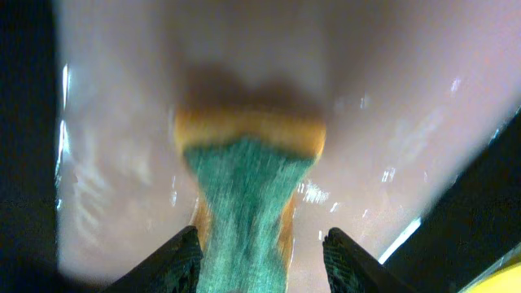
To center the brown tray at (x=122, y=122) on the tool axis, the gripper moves 5 cm left and 4 cm up.
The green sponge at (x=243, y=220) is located 2 cm from the end effector's fingertips.
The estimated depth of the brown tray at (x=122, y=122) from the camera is 10 cm.
